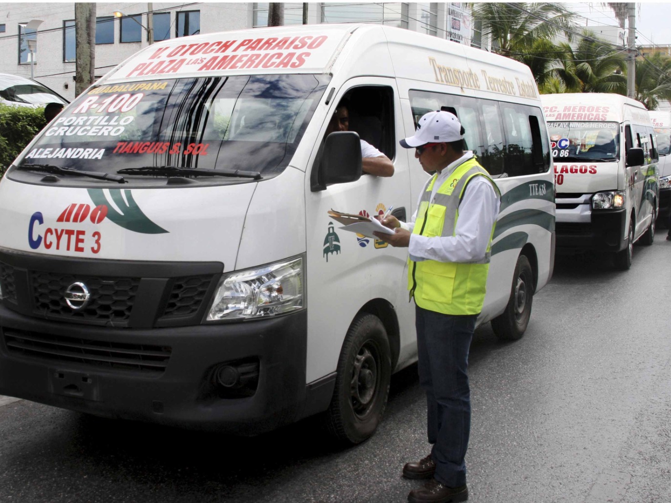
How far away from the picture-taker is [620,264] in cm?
1075

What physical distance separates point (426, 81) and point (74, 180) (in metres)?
2.45

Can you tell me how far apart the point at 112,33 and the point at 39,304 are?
37984mm

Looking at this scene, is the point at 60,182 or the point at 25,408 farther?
the point at 25,408

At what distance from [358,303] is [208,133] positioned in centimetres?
124

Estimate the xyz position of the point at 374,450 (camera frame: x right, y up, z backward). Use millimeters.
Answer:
(222, -1144, -4301)

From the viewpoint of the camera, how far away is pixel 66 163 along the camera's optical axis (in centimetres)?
411

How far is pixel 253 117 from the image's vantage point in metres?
4.07

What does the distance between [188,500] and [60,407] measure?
77 centimetres

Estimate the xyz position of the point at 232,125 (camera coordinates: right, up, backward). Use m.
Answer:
(-0.56, 0.68, -4.07)

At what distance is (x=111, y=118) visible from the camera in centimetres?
432

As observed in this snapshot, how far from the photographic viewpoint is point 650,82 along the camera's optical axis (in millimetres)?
36204

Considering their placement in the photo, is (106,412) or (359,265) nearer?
(106,412)

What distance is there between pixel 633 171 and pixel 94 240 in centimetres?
916

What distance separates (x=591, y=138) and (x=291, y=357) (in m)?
8.27

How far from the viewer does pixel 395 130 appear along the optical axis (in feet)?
15.2

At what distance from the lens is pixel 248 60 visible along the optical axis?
4399mm

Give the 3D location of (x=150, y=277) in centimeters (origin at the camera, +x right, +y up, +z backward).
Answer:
(-84, -12, -339)

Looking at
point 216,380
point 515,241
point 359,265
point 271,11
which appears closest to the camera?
point 216,380

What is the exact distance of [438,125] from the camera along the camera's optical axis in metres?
3.55

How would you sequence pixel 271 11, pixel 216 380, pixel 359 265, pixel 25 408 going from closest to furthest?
1. pixel 216 380
2. pixel 359 265
3. pixel 25 408
4. pixel 271 11

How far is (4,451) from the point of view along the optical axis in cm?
423

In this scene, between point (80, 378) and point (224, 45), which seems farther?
point (224, 45)
